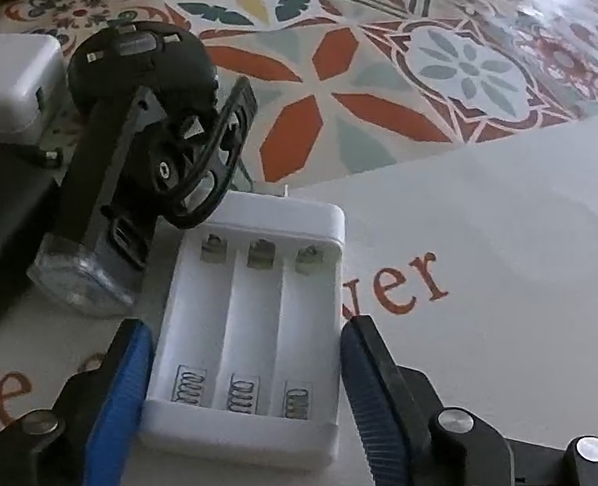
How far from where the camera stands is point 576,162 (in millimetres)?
201

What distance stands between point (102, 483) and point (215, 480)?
0.046 m

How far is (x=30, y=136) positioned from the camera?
0.151m

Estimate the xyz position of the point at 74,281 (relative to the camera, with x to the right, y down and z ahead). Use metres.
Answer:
(-0.055, 0.010, 0.111)

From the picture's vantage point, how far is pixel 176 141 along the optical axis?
126 mm

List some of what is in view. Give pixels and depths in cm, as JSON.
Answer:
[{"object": "white battery charger", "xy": [249, 342], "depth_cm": 11.9}, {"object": "black flashlight", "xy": [119, 169], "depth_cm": 12.1}, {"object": "patterned tile cloth", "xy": [394, 57], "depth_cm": 22.3}]

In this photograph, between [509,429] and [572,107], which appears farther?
[572,107]

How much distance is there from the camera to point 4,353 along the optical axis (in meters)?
0.115

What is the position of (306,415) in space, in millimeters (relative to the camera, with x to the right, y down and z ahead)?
(2, 41, 111)

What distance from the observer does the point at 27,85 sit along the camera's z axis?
14.0 centimetres

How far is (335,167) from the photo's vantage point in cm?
17.4

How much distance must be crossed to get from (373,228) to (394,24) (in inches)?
5.73

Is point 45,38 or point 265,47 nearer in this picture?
point 45,38

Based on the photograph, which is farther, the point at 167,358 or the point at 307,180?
the point at 307,180

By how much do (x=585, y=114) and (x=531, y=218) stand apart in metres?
0.104

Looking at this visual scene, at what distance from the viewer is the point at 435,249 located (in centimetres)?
15.9

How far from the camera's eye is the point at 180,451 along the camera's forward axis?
0.339 feet

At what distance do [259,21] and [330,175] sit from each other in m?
0.108
